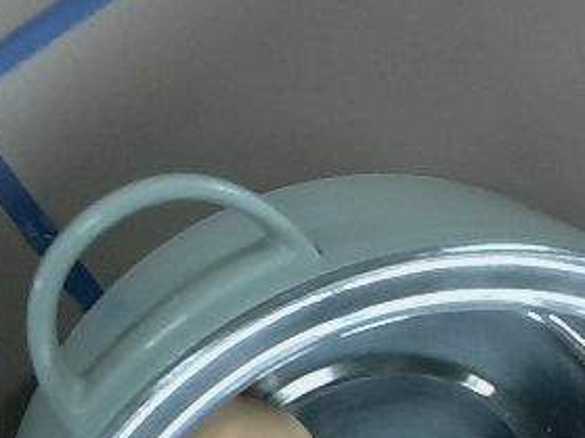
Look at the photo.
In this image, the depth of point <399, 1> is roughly 33.4 centimeters.
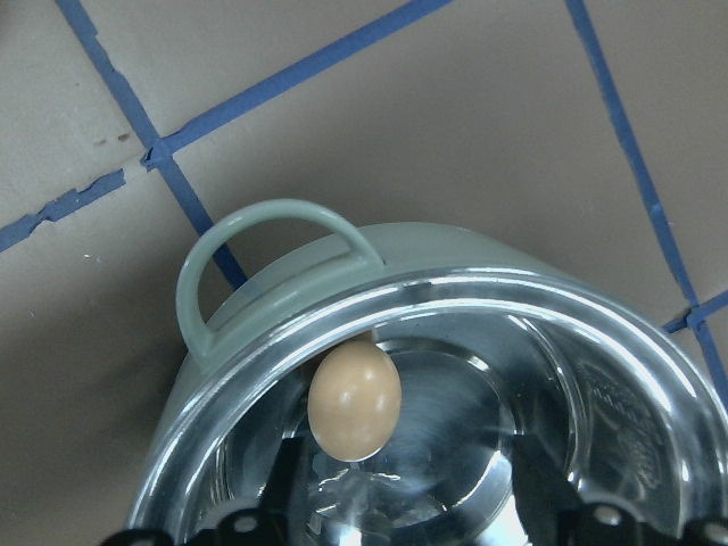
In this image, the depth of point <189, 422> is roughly 18.1 centimeters.
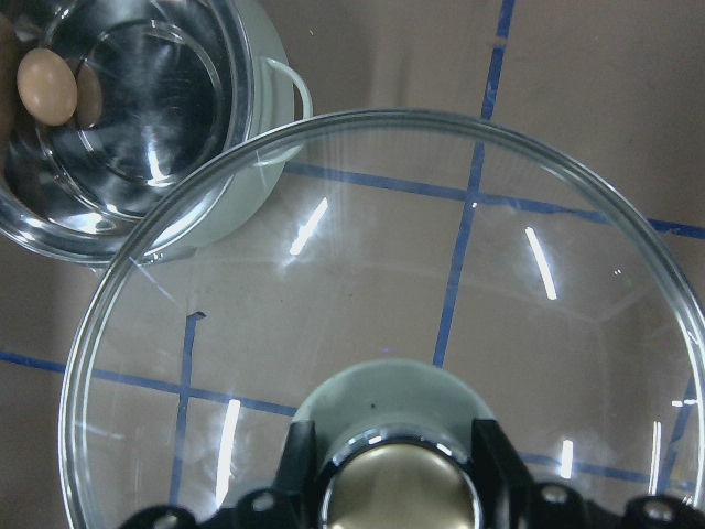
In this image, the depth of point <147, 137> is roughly 43.5 centimeters.
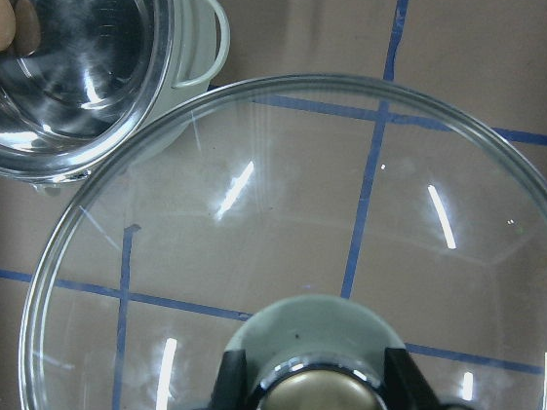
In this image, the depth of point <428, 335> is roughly 47.5 centimeters.
